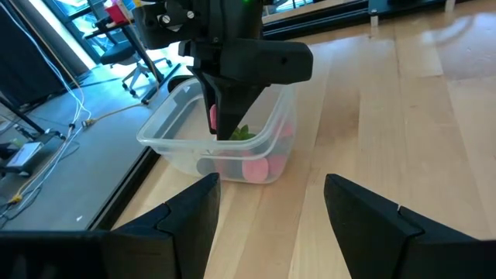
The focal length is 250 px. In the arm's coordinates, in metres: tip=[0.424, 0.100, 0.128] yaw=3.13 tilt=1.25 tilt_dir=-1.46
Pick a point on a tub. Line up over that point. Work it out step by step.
Tub: at (225, 164)
Spot straight below the gripper: below the image
Offset right in the image ≈ -0.071 m
Offset up in the image ≈ 0.120 m
Image right, in the arm's axes = (cos(yaw), sin(yaw)) = (cos(3.13), sin(3.13)) = (-1.000, 0.012)
Image up, in the arm's axes = (-sin(yaw), cos(yaw)) = (-0.012, -1.000)
Move = offset right * image right + offset up * image up = -0.071 * (-1.000, 0.012) + 0.120 * (-0.012, -1.000) = (0.070, -0.121) m
Target = tip + move = (0.424, 0.100) + (0.070, -0.121) = (0.494, -0.021) m
Length of the move = sqrt(0.070^2 + (-0.121)^2) = 0.140 m
Lined up to begin with (within 0.02 m)? 0.140 >= 0.02, so no
